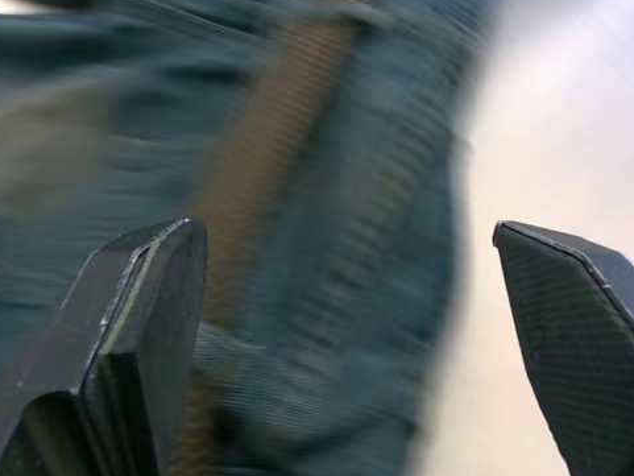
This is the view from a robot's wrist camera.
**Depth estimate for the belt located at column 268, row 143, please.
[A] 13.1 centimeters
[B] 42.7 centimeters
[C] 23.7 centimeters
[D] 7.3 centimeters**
[C] 23.7 centimeters

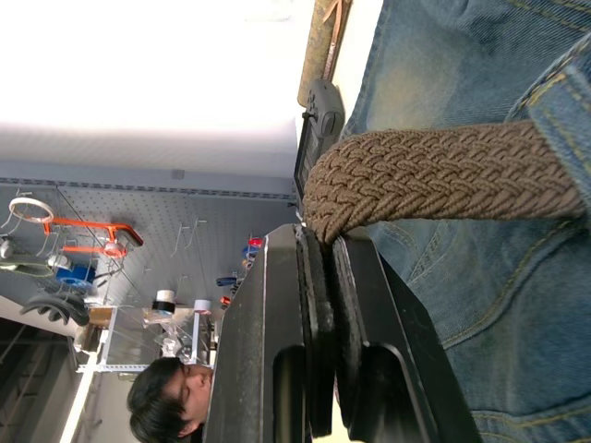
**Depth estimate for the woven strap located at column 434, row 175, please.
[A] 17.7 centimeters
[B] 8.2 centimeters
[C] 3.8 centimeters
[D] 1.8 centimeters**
[B] 8.2 centimeters

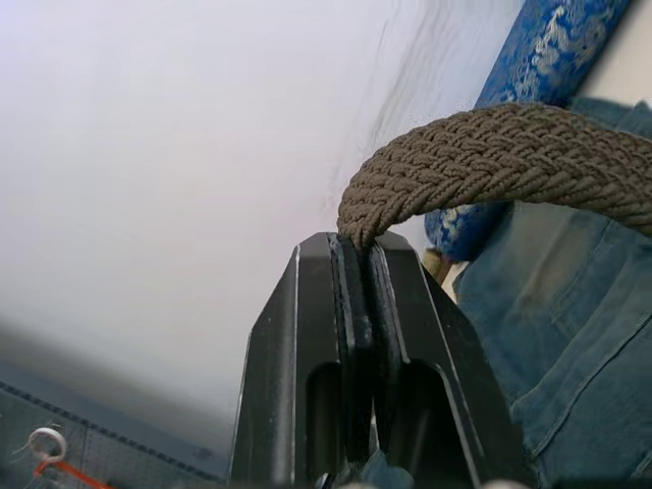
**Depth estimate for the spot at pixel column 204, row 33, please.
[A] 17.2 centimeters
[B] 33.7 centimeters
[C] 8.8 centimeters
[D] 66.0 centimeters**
[D] 66.0 centimeters

